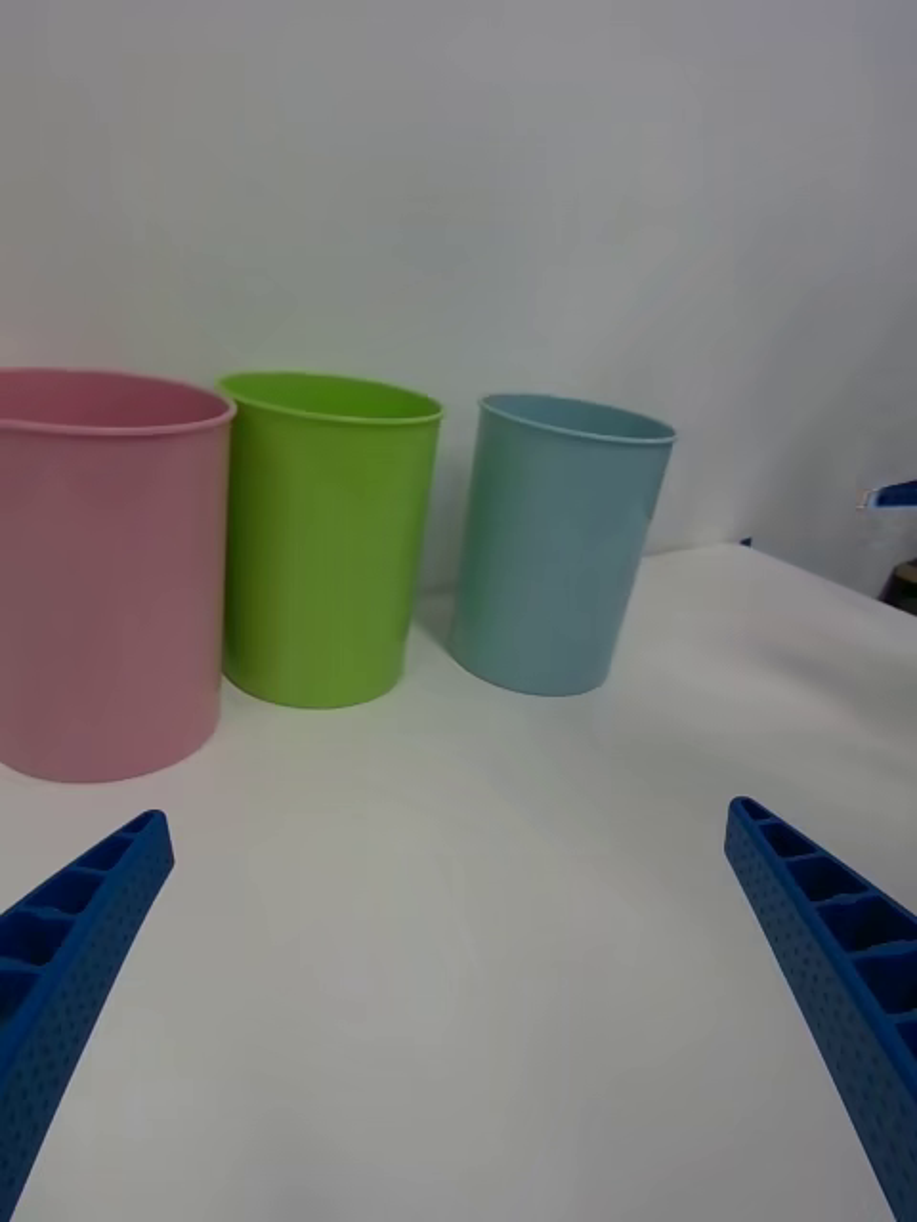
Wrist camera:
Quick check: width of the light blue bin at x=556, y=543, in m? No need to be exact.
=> 0.14 m
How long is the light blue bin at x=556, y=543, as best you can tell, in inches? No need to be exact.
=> 10 in
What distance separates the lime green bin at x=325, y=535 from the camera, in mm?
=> 474 mm
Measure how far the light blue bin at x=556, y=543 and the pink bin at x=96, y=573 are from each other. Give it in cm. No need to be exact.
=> 31 cm
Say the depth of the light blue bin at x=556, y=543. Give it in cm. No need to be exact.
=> 55 cm
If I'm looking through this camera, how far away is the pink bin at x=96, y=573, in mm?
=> 379 mm
